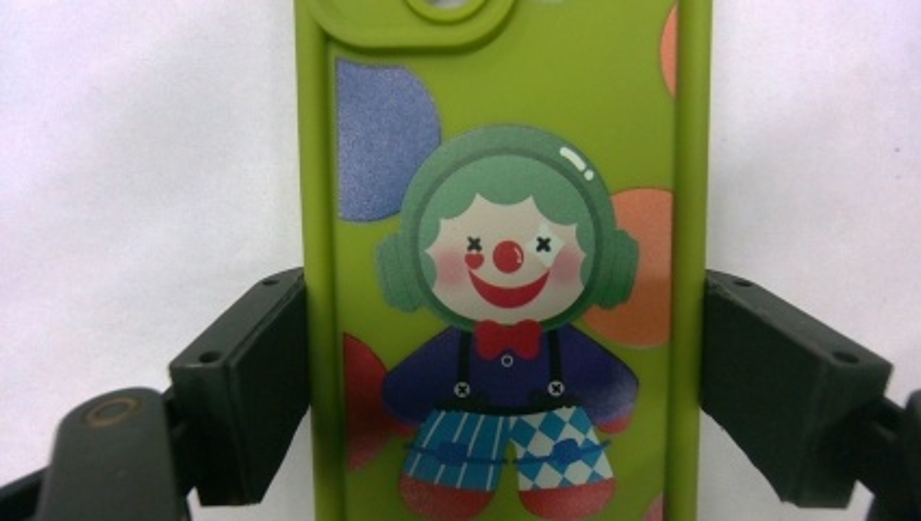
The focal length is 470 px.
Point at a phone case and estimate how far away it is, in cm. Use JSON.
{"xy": [502, 113], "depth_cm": 7.7}
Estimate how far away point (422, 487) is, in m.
0.083
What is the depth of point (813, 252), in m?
0.102
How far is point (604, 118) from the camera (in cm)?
7.7
